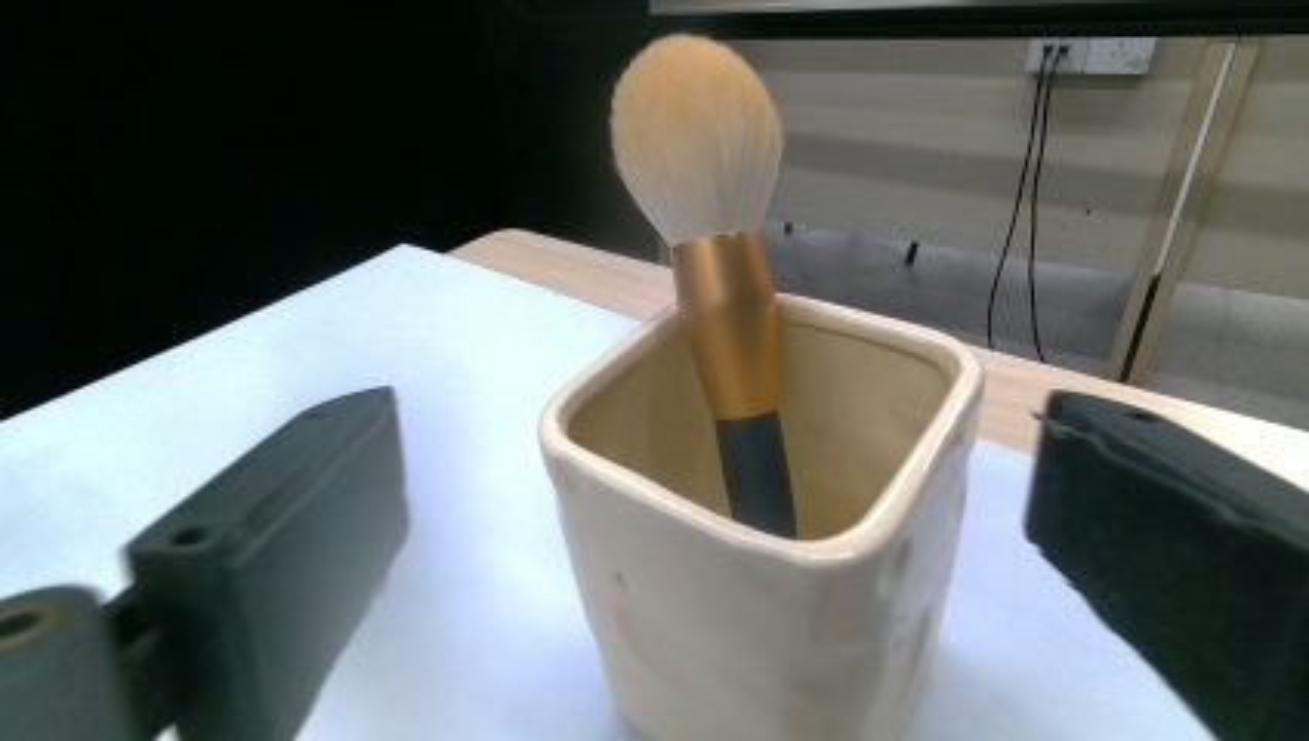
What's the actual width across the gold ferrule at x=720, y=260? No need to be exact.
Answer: 23 mm.
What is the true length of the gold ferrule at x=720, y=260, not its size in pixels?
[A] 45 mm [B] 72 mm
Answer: A
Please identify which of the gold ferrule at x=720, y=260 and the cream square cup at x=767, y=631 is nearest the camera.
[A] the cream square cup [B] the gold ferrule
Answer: A
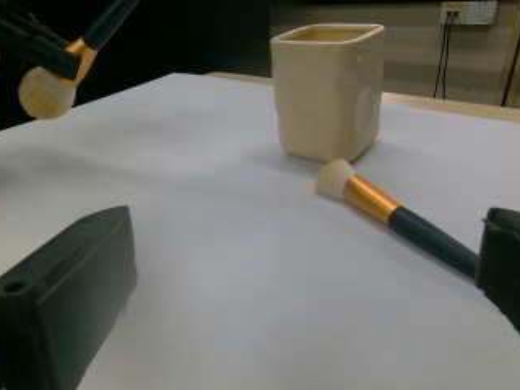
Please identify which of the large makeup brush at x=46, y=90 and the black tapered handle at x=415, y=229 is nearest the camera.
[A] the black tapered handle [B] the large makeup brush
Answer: A
